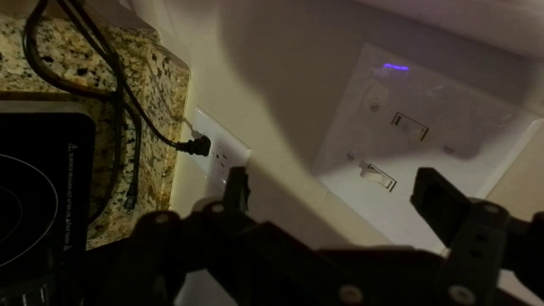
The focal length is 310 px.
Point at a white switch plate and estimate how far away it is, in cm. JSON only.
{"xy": [465, 134], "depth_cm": 20.0}
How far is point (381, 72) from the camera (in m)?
0.234
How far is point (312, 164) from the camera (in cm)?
29.7
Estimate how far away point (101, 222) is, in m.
0.599
